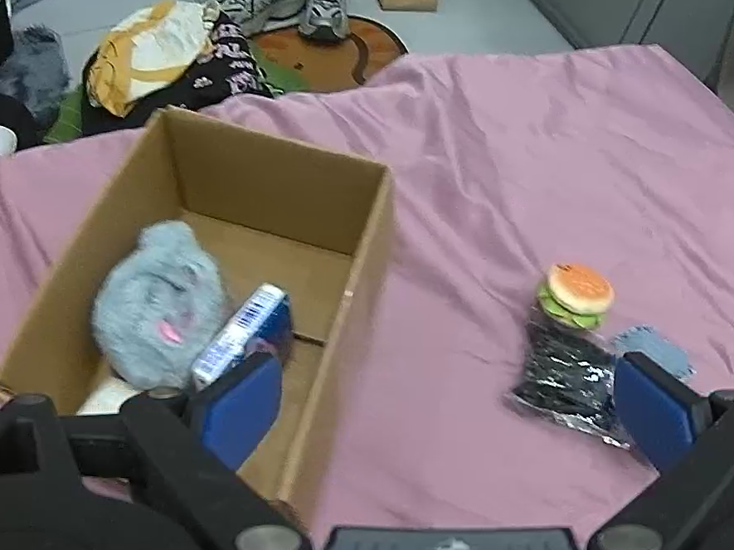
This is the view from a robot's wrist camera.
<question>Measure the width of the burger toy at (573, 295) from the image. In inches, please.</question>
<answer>1.8 inches</answer>
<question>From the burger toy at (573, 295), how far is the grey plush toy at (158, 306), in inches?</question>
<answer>10.1 inches</answer>
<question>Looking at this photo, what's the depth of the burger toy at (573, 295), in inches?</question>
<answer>15.7 inches</answer>
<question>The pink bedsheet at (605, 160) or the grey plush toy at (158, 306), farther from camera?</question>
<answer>The pink bedsheet</answer>
